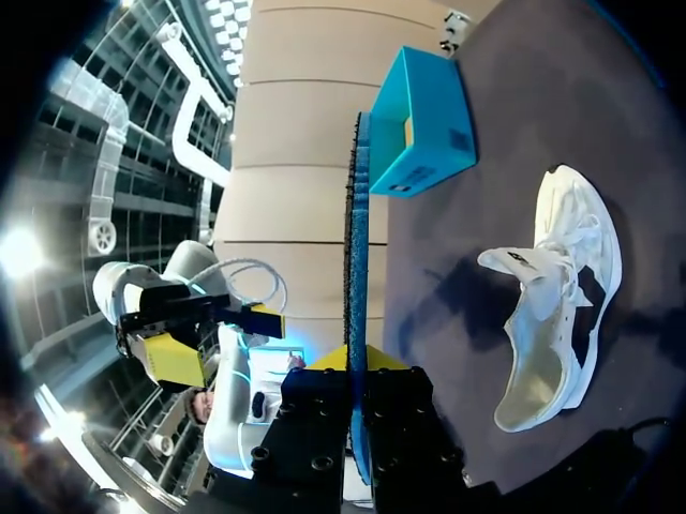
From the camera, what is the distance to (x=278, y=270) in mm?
1670

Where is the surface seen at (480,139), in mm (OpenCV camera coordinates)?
(236, -239, 340)

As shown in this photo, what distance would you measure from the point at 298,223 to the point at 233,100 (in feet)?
18.225

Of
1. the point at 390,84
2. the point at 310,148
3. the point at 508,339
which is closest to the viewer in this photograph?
the point at 508,339

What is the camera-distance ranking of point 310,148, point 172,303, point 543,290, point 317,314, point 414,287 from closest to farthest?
point 543,290 → point 172,303 → point 414,287 → point 310,148 → point 317,314

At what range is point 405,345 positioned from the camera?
2.377 feet

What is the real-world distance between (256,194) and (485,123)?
1.702 meters

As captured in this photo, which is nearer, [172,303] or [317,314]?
[172,303]

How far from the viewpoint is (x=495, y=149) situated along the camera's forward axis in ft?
1.004

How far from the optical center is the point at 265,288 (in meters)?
1.705

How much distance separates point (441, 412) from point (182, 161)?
537.0 centimetres

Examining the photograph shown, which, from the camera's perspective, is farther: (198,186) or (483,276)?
(198,186)

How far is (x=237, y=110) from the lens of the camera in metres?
1.420

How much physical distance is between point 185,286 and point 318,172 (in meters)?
1.775

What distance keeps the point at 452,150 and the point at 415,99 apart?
12.2cm

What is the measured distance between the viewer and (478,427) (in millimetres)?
305

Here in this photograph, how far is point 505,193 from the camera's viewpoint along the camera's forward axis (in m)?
0.301

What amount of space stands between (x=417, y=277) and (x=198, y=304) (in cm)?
58.1

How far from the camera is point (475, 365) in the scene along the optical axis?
1.185 feet

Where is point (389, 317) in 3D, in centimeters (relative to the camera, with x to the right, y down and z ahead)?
(13.1, 22.3, 90.8)

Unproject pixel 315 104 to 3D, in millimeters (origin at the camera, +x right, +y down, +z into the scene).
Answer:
(-353, -1333, 1526)

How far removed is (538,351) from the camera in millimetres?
171

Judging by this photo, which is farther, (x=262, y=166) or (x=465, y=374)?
(x=262, y=166)
